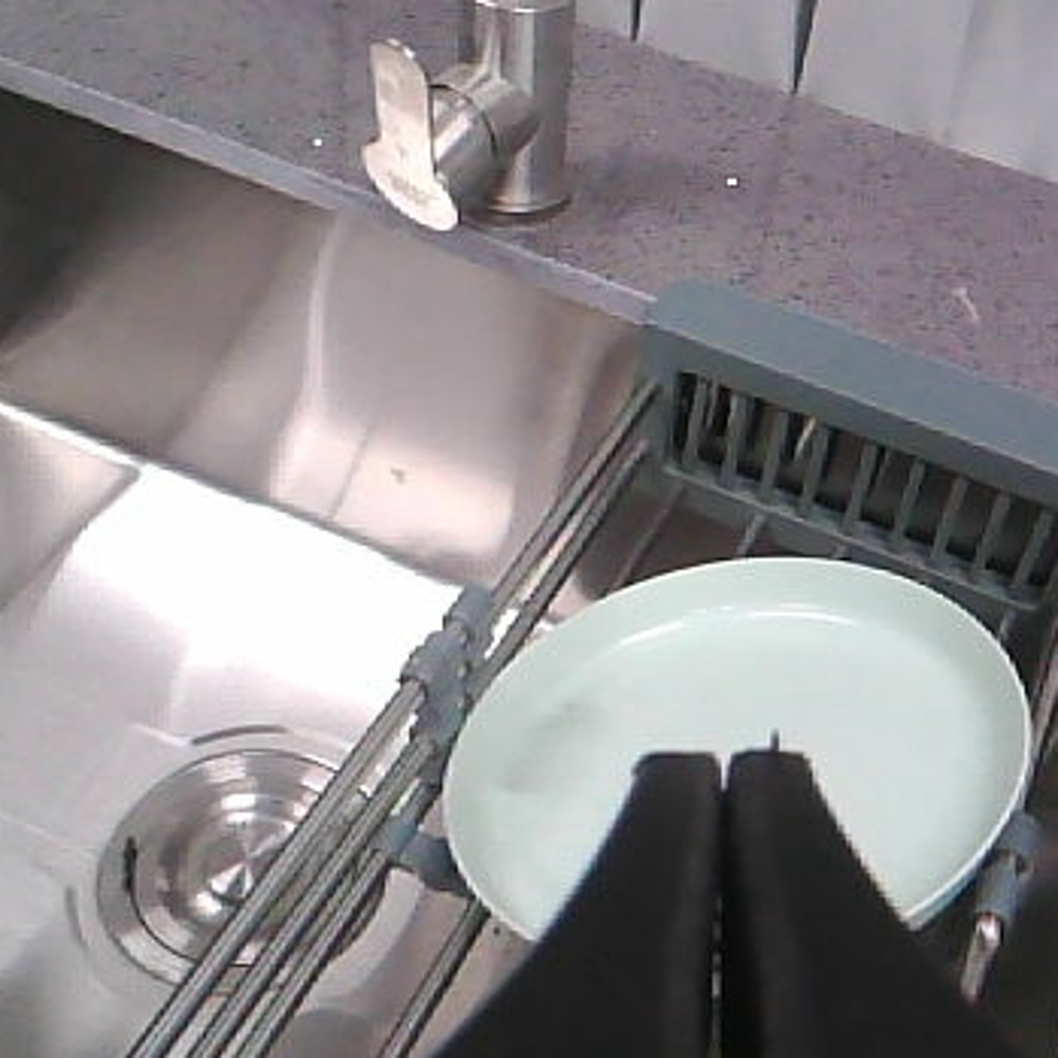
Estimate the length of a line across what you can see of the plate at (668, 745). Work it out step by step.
True size ≈ 17.9 cm
Edge pixels: (454, 753), (1030, 734)
Size in pixels = √((1030 − 454)² + (753 − 734)²) = 576 px
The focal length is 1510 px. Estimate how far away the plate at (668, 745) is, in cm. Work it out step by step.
Distance from the camera = focal length × true size ÷ size in pixels = 1510 × 17.9 ÷ 576 = 46.9 cm
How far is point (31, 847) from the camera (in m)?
0.592
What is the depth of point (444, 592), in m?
0.685
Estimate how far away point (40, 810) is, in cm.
60.2
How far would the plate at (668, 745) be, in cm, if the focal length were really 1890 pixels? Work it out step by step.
Distance from the camera = focal length × true size ÷ size in pixels = 1890 × 17.9 ÷ 576 = 58.7 cm
